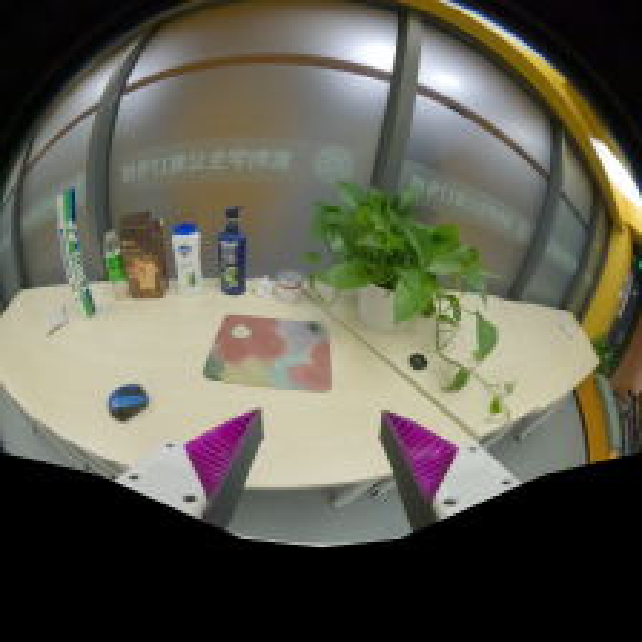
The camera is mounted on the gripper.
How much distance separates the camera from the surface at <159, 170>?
About 555 millimetres
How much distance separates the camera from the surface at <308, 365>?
About 510 millimetres
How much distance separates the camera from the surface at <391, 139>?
About 561 millimetres
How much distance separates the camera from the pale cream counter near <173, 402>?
About 377 millimetres
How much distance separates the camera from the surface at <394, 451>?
About 119 millimetres
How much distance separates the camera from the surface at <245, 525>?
About 715 millimetres
